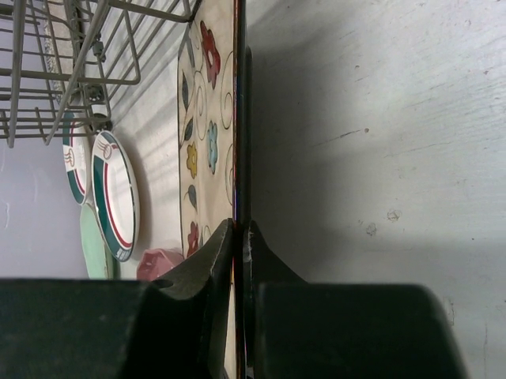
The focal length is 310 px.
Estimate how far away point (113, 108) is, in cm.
47.6
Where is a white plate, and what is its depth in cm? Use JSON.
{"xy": [113, 178], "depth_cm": 50.5}
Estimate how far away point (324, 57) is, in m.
0.181
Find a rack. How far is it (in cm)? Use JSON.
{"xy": [57, 31], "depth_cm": 66.9}
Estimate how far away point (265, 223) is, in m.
0.241
